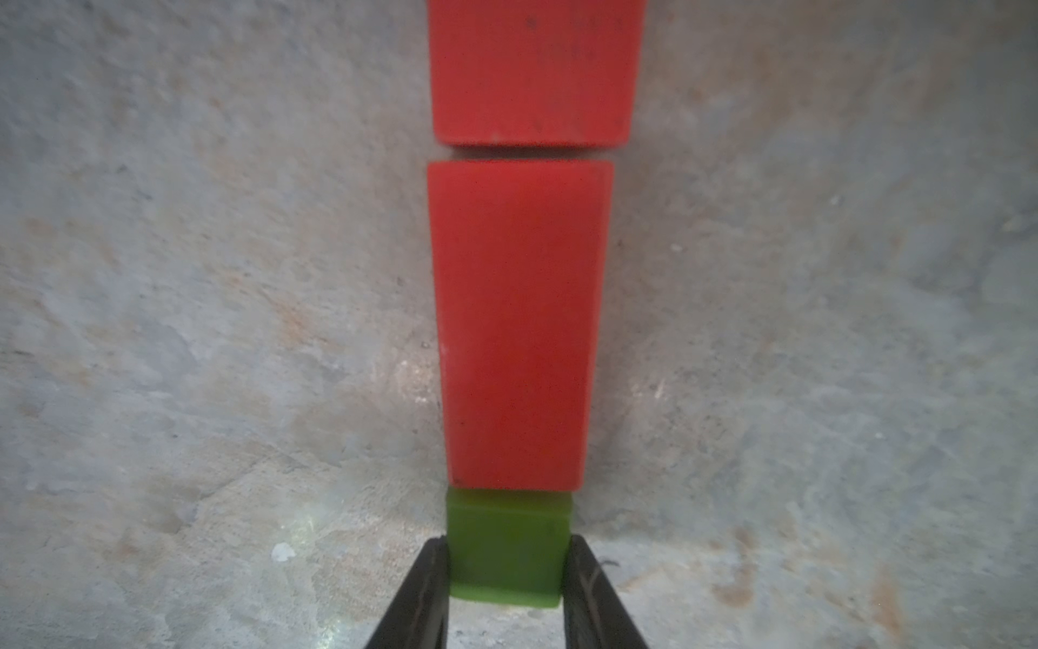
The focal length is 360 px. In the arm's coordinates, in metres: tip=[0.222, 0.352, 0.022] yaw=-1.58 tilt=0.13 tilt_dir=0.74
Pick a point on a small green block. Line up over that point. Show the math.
Small green block: pixel (504, 522)
Where the gripper would land: (507, 548)
Error right in the picture ~ 0.000 m
Error up in the picture ~ 0.014 m
Picture right, in the arm's axes = (cos(yaw), sin(yaw)) = (cos(-1.58), sin(-1.58)) = (-0.009, -1.000)
Picture up, in the arm's axes = (-sin(yaw), cos(yaw)) = (1.000, -0.009)
Move = error right * picture right + error up * picture up = 0.000 * (-0.009, -1.000) + 0.014 * (1.000, -0.009) = (0.014, 0.000) m
Target = tip + move = (0.222, 0.352) + (0.014, 0.000) = (0.236, 0.352) m
Distance to move = sqrt(0.014**2 + 0.000**2) = 0.014 m
Already lined up (within 0.02 m)? 0.014 < 0.02, so yes
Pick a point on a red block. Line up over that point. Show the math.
Red block: pixel (517, 326)
Where the gripper would land: (507, 548)
Error right in the picture ~ 0.002 m
Error up in the picture ~ 0.061 m
Picture right, in the arm's axes = (cos(yaw), sin(yaw)) = (cos(-1.58), sin(-1.58)) = (-0.009, -1.000)
Picture up, in the arm's axes = (-sin(yaw), cos(yaw)) = (1.000, -0.009)
Move = error right * picture right + error up * picture up = 0.002 * (-0.009, -1.000) + 0.061 * (1.000, -0.009) = (0.061, -0.003) m
Target = tip + move = (0.222, 0.352) + (0.061, -0.003) = (0.283, 0.349) m
Distance to move = sqrt(0.061**2 + (-0.003)**2) = 0.061 m
Already lined up (within 0.02 m)? 0.061 >= 0.02, so no
